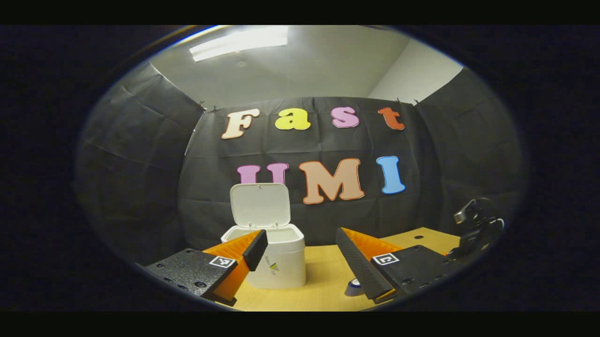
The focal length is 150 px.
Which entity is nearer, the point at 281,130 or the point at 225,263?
the point at 225,263

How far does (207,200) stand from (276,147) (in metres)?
0.585

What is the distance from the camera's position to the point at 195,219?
725 mm

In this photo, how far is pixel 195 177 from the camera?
2.650 feet

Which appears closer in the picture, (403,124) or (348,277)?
(348,277)

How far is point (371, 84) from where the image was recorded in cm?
217.1

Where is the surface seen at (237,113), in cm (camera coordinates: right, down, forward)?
(-50.0, -51.0, 102.8)

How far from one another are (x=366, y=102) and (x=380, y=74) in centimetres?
188.5

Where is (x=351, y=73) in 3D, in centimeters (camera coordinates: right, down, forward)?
(90.9, -194.8, 196.1)

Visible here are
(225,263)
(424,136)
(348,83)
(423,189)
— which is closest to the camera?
(225,263)

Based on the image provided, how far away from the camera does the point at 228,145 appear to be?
0.910 m

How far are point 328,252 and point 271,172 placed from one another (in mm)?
611

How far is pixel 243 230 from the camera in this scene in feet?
1.463

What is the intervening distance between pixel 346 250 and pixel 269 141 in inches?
34.31

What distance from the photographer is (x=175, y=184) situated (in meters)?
0.730

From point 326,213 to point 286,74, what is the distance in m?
2.502

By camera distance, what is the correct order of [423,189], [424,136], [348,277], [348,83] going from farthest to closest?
[348,83] → [424,136] → [423,189] → [348,277]

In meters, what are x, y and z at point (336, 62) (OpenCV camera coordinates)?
(0.610, -2.060, 1.780)

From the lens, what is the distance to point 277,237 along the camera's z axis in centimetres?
47.4

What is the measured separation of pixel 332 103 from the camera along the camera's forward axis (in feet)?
3.291

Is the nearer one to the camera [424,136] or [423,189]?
[423,189]

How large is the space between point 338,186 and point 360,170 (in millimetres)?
166

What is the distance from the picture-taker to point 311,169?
32.39 inches
